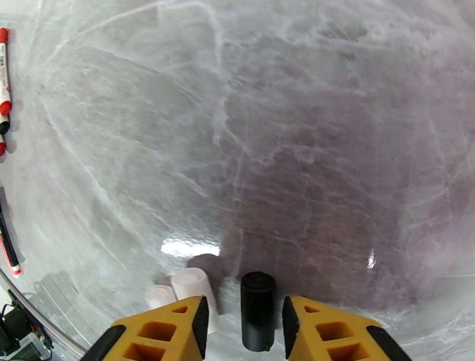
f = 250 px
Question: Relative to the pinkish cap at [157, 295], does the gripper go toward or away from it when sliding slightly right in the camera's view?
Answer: away from

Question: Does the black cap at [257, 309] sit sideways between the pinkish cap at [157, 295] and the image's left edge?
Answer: no

